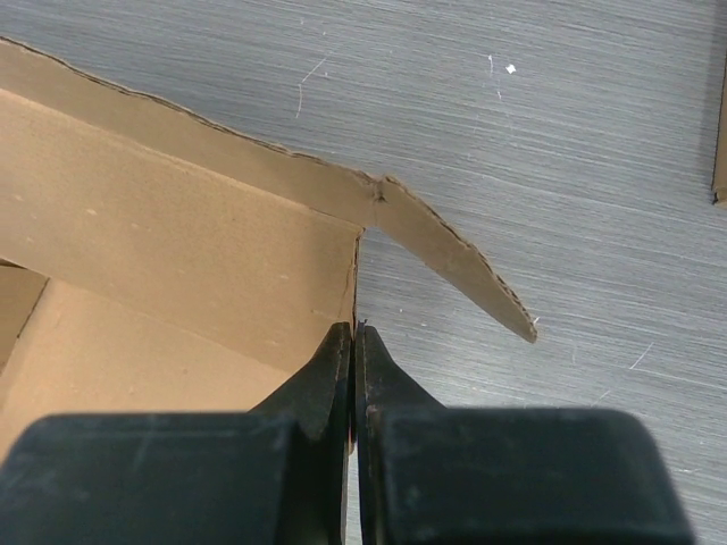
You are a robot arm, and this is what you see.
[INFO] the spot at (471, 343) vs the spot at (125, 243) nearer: the spot at (125, 243)
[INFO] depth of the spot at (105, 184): 17.0 centimetres
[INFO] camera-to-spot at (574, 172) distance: 36.5 centimetres
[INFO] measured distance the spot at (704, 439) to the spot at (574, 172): 24.1 centimetres
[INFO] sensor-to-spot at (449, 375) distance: 35.9 centimetres
